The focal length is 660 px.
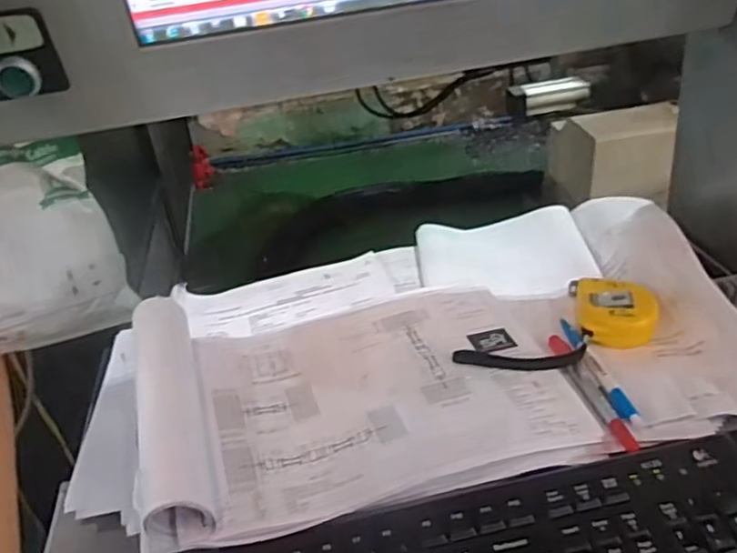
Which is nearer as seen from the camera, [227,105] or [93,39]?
[93,39]

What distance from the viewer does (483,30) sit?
52.8 centimetres

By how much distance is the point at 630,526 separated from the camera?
402 millimetres

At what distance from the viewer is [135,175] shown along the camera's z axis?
2242 millimetres

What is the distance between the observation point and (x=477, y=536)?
40.4 cm

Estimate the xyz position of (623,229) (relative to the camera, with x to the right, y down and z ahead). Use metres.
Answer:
(0.249, -0.046, 0.639)

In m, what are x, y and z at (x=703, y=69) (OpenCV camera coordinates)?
(0.302, -0.187, 0.591)

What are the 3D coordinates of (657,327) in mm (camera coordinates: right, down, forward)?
(252, 45, 572)

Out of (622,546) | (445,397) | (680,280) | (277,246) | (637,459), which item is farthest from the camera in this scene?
(277,246)

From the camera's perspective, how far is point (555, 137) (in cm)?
172.7

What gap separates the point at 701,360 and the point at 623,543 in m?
0.200

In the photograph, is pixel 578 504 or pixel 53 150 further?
pixel 53 150

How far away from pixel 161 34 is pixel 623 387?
431mm

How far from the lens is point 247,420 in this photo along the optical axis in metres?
0.489

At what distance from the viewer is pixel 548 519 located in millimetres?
408

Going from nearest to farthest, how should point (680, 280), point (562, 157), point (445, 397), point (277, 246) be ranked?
point (445, 397) < point (680, 280) < point (562, 157) < point (277, 246)

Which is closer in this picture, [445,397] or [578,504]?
[578,504]

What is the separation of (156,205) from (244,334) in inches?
76.39

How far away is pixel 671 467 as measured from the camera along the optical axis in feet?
1.418

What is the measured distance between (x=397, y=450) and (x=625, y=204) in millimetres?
393

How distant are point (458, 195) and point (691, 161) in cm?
219.3

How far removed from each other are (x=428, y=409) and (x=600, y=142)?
3.919 feet

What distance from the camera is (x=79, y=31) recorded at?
45.2cm
